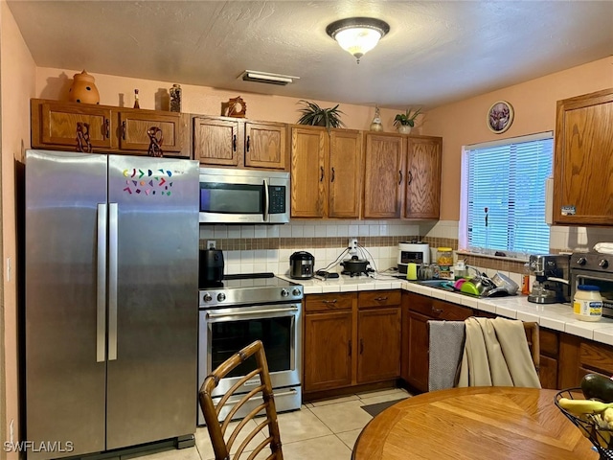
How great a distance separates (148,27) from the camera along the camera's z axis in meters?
2.46

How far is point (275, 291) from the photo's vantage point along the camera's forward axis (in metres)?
3.24

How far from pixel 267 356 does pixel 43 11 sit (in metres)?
2.48

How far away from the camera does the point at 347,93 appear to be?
383 centimetres

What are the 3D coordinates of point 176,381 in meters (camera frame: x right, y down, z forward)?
(-0.82, 0.95, 2.84)

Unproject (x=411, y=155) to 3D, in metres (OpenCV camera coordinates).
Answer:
(0.95, -0.67, 4.08)

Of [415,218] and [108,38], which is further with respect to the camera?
[415,218]

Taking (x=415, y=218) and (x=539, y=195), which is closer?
(x=539, y=195)

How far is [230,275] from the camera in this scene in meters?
3.73

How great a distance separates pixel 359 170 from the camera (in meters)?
3.87

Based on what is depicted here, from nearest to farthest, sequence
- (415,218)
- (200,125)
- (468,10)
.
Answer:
(468,10) → (200,125) → (415,218)

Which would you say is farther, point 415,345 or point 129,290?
point 415,345

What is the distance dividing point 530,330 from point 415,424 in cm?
89

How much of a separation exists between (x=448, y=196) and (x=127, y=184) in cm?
280

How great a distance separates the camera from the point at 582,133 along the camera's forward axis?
2.66m

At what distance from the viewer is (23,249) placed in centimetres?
257

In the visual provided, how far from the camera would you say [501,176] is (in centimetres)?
372

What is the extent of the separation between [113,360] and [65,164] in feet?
3.80

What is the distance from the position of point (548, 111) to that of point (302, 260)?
6.95 feet

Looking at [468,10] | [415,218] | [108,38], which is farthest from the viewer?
[415,218]

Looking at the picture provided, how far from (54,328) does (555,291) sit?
3039 millimetres

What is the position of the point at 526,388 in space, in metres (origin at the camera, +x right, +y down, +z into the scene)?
(0.85, 0.62, 1.76)

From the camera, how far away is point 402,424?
1.45 m
